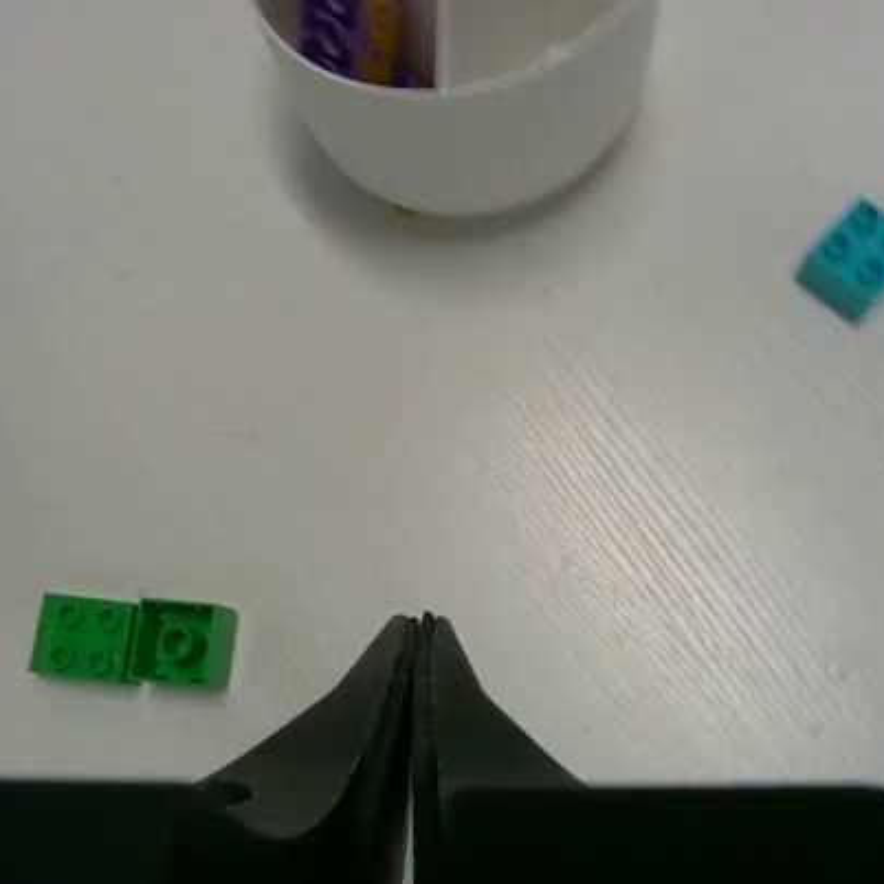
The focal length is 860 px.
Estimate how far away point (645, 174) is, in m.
0.360
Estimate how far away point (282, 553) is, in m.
0.349
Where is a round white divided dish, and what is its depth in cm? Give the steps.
Pixel: (482, 144)
Edge pixels: (297, 107), (634, 107)
Span in pixels = 634 - 297 = 337 px
Physical span: about 12.7 cm
Distance = focal length * physical span / span in pixels = 860 * 12.7 / 337 = 32.4 cm
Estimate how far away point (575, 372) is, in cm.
34.7
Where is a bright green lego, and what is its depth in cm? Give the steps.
Pixel: (86, 632)
Edge pixels: (79, 677), (88, 599)
Span in pixels = sqrt((88 - 79)^2 + (677 - 599)^2) = 79 px
Physical span: about 3.0 cm
Distance = focal length * physical span / span in pixels = 860 * 3.0 / 79 = 32.7 cm
